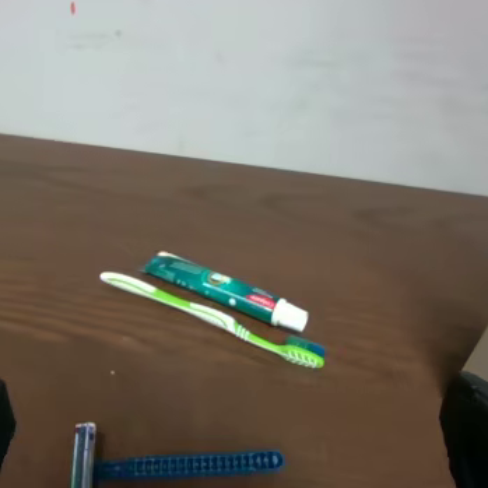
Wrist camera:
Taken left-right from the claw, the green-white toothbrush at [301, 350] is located 6cm right.
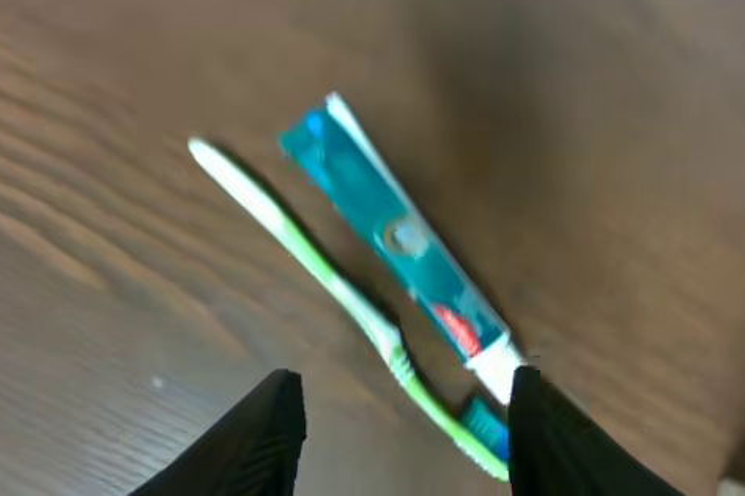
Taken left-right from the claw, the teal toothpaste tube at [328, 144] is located 3cm left.
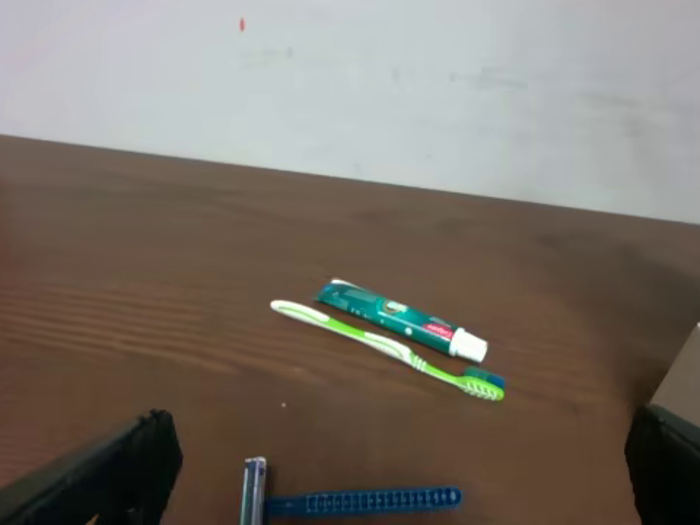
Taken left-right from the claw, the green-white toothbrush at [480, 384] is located 6cm right.
